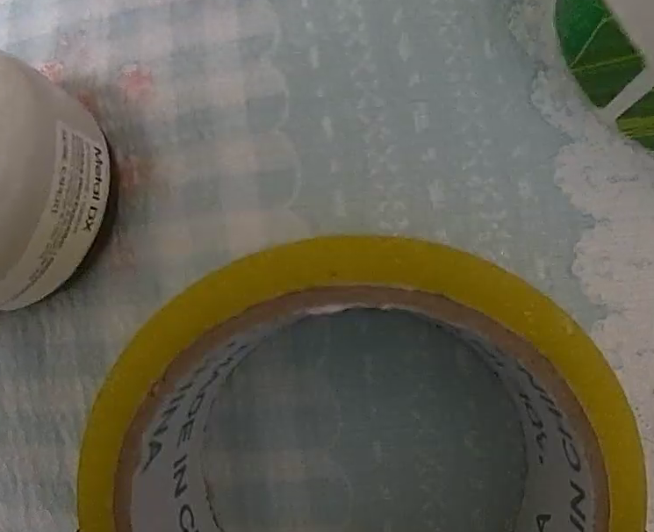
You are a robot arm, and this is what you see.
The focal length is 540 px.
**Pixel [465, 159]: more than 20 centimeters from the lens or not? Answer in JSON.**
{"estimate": false}

